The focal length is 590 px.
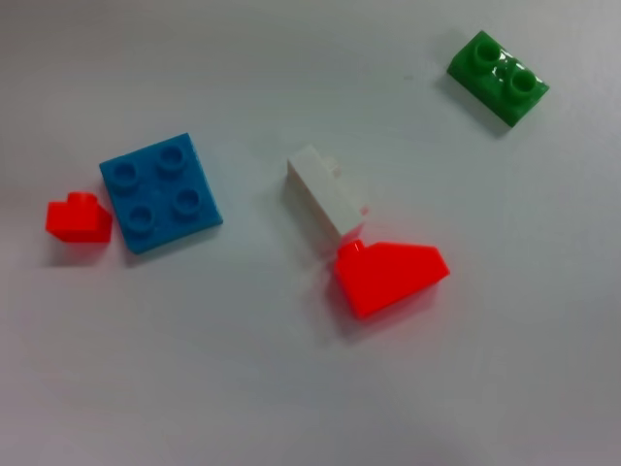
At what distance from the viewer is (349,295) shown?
7.18 inches

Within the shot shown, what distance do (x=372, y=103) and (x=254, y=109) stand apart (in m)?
0.042

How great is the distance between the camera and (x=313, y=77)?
21.2cm

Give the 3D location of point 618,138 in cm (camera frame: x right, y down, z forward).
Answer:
(11.0, -3.5, 20.9)

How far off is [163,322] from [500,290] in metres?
0.112

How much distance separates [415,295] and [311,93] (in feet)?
0.262

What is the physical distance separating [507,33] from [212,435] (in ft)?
0.568

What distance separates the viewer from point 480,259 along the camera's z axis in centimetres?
19.9

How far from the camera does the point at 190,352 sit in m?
0.192

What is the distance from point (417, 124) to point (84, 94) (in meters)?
0.118

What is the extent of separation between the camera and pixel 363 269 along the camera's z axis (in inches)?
7.22

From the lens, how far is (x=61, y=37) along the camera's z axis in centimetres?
21.4

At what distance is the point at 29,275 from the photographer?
0.196 metres

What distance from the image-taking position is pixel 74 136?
0.678ft

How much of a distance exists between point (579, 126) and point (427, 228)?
0.216ft

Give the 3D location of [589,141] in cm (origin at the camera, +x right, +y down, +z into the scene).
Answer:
(9.9, -3.3, 20.8)

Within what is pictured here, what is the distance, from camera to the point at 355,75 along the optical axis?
0.697 ft

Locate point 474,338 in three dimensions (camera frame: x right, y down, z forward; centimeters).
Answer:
(5.6, 3.3, 19.4)
